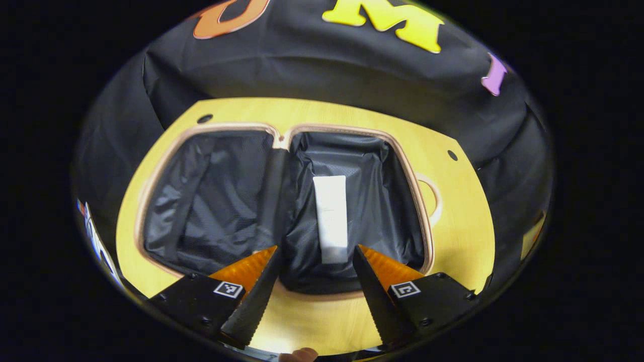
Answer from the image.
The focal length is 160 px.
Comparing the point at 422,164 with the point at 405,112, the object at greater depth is the point at 405,112.
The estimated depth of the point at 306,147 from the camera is 30 centimeters.
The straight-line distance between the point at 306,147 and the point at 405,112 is 41 centimeters.
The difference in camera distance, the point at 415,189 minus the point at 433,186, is -11 centimeters.
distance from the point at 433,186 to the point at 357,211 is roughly 24 centimeters
